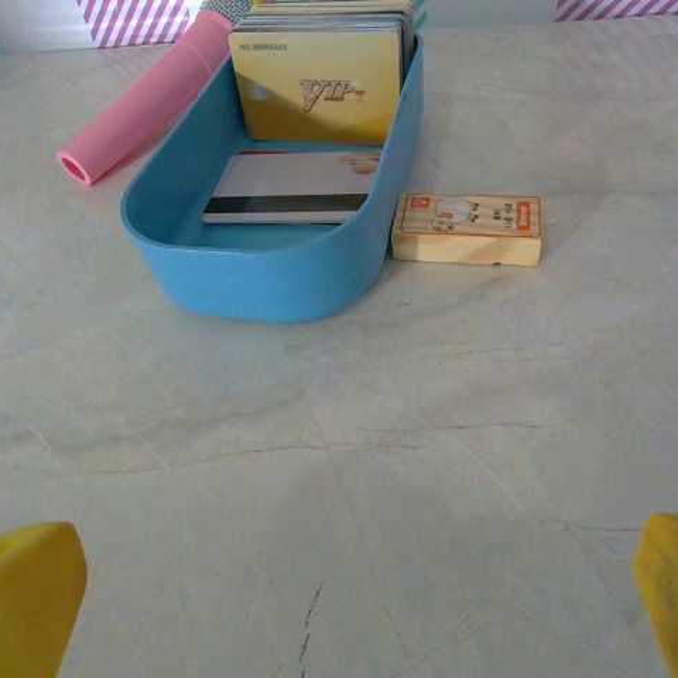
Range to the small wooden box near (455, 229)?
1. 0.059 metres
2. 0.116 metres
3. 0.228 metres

3

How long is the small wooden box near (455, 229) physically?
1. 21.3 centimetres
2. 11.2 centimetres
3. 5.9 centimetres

3

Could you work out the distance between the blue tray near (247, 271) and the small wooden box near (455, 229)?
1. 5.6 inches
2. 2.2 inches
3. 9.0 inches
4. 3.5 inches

4

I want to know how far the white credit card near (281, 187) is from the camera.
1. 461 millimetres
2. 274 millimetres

2

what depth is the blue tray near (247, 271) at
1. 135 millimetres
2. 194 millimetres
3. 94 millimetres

2

